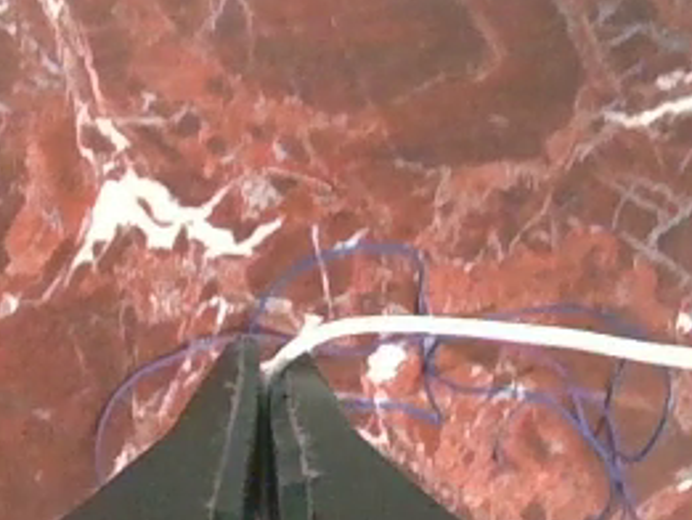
- Which object has the greater depth, the spot at pixel (552, 216) or the spot at pixel (218, 327)?
- The spot at pixel (552, 216).
- Compare the depth of the spot at pixel (202, 359) and the spot at pixel (624, 370). Which is farther?
- The spot at pixel (624, 370).
- Work out how far the spot at pixel (552, 216) is from the spot at pixel (202, 359). Use millimeters.
- About 197 mm.
- If I'm looking through this camera, how far away is the spot at pixel (422, 386)? Use millimeters.
- About 473 mm.
- Please tell me the depth of the spot at pixel (563, 226) as seen from the camera. Use millimeters.
- About 527 mm.
